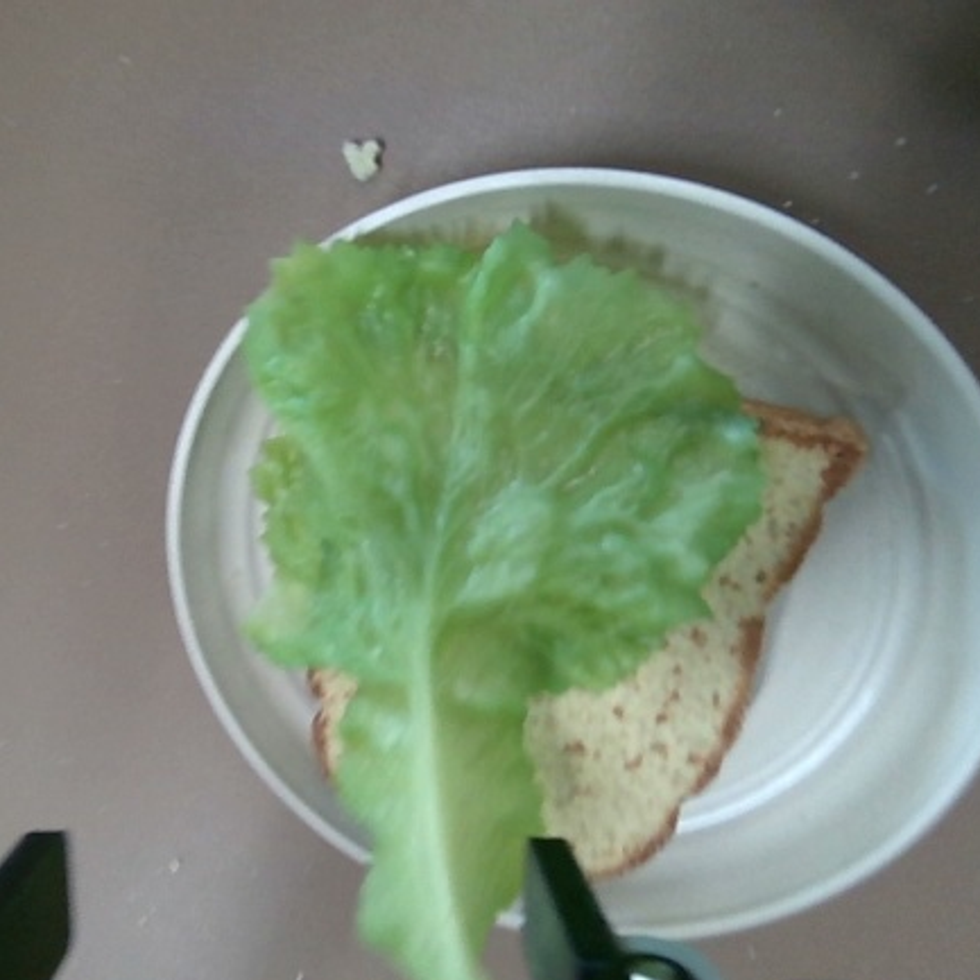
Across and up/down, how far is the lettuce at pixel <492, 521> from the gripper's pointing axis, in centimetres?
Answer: 3.8 cm to the right and 6.2 cm up
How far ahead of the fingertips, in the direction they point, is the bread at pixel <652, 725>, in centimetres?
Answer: 5.4 cm
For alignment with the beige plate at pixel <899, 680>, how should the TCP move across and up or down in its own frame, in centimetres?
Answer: 13.6 cm to the right and 2.4 cm up
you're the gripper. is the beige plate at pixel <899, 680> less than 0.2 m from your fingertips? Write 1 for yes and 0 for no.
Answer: 1
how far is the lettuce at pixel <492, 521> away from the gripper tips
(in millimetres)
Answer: 79 mm
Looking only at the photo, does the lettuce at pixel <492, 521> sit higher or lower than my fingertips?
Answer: Higher
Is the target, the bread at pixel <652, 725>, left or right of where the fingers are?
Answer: Right
